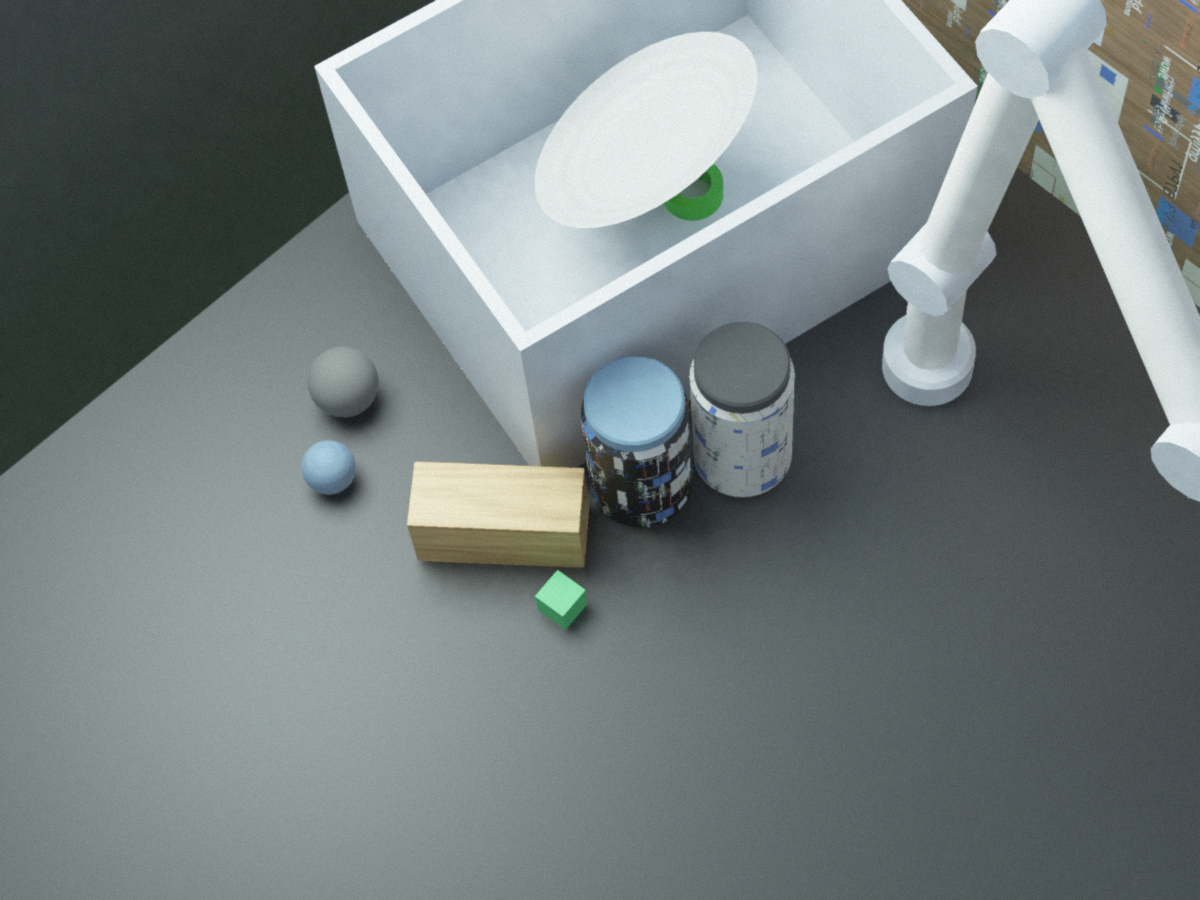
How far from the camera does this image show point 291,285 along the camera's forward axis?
6.465 ft

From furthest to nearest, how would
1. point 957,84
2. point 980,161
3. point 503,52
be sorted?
1. point 503,52
2. point 957,84
3. point 980,161

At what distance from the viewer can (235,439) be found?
1.91 metres

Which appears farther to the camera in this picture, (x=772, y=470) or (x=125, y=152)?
(x=125, y=152)

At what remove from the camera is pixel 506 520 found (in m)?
1.79

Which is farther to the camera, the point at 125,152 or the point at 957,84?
the point at 125,152

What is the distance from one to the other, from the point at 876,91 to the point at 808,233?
0.590 ft

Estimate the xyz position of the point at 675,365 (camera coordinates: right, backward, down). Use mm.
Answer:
(59, -1836, -66)

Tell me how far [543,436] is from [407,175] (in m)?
0.22

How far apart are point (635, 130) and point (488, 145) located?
169 millimetres

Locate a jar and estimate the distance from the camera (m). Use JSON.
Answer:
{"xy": [637, 441], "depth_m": 1.725}

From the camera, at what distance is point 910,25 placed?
5.857 feet

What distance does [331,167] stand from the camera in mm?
2484

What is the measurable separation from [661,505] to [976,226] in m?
0.34

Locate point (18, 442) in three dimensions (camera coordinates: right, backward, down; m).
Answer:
(-0.589, -2.394, -0.008)

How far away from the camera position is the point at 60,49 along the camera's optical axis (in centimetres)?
204.4

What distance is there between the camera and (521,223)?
6.502 feet

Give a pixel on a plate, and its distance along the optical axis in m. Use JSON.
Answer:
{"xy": [645, 129], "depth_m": 1.873}

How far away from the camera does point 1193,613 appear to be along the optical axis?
1.79 metres
